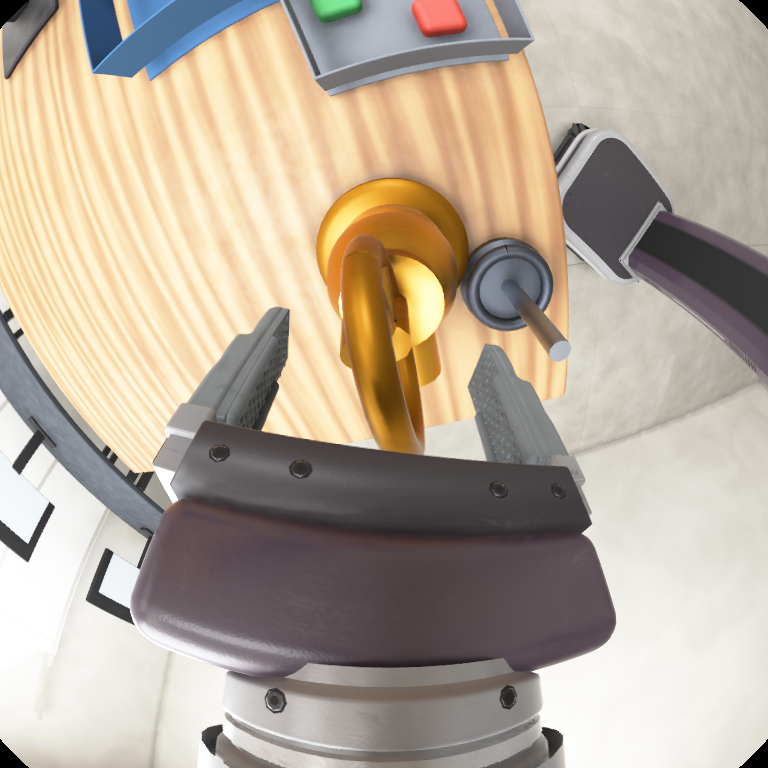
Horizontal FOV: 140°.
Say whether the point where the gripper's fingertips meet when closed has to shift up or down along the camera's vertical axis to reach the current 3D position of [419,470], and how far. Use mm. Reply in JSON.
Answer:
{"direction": "down", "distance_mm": 36}

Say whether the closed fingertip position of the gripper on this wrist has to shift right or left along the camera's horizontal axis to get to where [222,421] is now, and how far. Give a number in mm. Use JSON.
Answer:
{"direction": "left", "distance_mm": 46}

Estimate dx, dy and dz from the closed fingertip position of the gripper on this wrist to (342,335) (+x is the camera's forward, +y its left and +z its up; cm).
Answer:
(0.9, 2.2, 0.8)

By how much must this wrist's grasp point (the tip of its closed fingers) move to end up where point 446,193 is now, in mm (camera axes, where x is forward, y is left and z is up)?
(131, -65, 182)

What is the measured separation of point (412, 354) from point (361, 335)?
0.355 ft

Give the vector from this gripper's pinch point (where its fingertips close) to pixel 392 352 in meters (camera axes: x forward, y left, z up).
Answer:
(-0.047, -0.002, -0.006)

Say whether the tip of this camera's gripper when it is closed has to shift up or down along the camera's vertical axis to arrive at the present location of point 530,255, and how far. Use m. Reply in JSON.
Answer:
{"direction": "up", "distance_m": 0.118}

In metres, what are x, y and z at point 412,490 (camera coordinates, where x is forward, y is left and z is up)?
(0.061, -0.006, -0.022)

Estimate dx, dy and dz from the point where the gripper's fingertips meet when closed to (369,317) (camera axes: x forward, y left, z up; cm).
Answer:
(-5.1, 0.5, 0.5)

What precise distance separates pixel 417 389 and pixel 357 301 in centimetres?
10.7

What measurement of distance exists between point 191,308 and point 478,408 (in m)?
0.399

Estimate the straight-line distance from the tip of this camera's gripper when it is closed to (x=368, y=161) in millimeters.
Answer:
238

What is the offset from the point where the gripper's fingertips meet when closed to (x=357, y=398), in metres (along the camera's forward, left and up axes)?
(0.307, 0.039, -0.038)

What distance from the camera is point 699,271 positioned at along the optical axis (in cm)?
46.1

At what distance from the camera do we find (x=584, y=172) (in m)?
0.599

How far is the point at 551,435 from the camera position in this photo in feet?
0.325

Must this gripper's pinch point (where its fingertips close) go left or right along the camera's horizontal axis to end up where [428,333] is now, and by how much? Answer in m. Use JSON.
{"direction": "right", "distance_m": 0.030}

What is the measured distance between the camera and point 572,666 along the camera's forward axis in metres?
0.804

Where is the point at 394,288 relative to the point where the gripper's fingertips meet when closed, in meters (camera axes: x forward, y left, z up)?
(0.031, -0.006, 0.041)

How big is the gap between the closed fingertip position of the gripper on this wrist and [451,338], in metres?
0.259
